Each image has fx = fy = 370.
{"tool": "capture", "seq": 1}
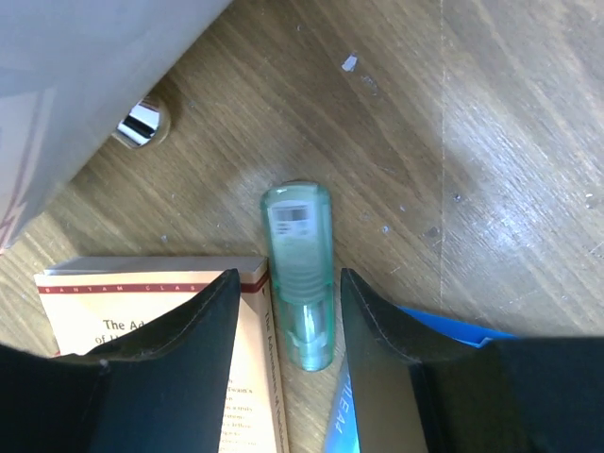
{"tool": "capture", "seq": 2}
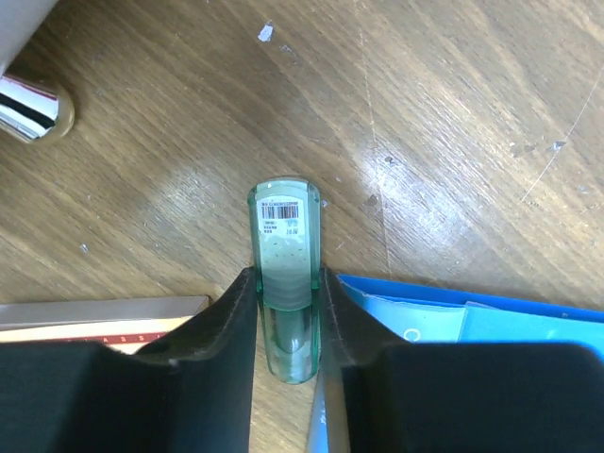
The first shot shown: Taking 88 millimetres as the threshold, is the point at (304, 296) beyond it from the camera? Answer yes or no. Yes.
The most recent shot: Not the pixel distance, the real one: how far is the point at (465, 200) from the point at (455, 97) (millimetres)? Somewhere around 38 millimetres.
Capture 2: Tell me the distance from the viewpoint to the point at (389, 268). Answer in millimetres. The depth is 150 millimetres.
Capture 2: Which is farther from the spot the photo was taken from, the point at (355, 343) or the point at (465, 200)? The point at (465, 200) sits farther back.
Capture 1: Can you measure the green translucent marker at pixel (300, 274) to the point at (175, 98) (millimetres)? Best guess: 91 millimetres.
